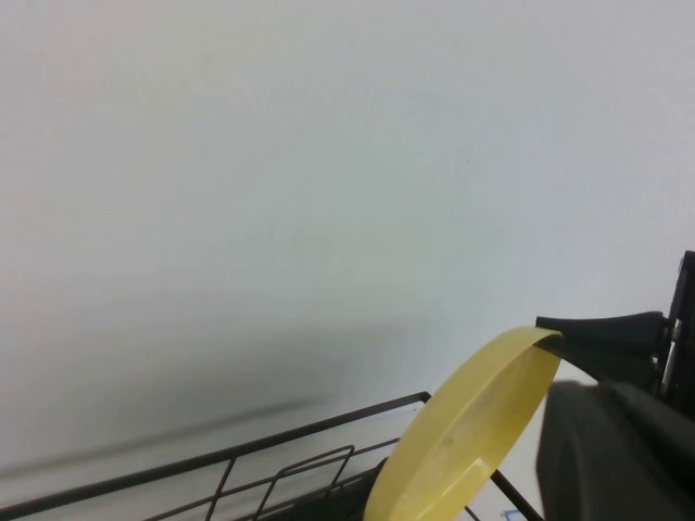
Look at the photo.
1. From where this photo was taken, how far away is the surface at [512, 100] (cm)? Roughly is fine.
About 51 centimeters from the camera.
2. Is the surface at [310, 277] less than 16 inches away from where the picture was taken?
no
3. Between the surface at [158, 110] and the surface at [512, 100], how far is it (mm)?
That's roughly 274 millimeters.
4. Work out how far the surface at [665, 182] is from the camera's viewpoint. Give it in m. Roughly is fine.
Around 0.70 meters.
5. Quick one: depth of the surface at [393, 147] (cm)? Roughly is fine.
Looks like 48 centimeters.
